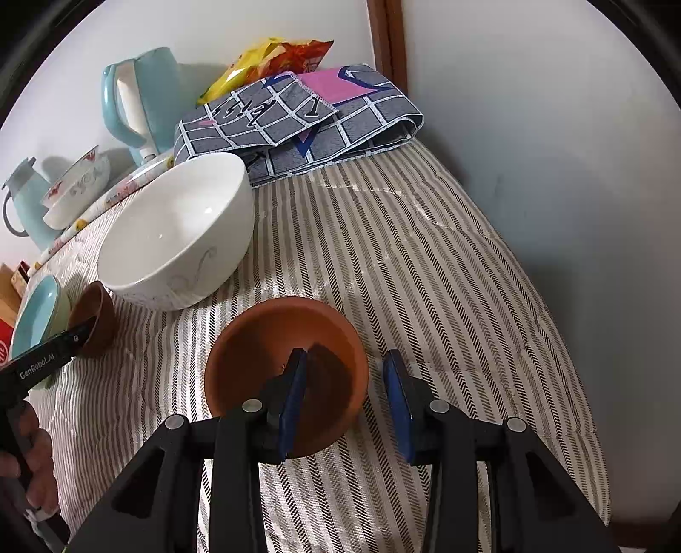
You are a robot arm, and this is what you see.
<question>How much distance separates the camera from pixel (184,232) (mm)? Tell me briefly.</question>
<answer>Pixel (184,232) sits about 172 mm away.</answer>
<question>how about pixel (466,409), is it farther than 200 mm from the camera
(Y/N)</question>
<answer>N</answer>
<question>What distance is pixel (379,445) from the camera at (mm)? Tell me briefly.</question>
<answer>I'd estimate 105 mm.</answer>
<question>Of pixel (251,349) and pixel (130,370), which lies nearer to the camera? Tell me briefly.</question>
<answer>pixel (251,349)</answer>
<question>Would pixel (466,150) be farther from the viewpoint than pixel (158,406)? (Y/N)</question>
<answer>Y</answer>
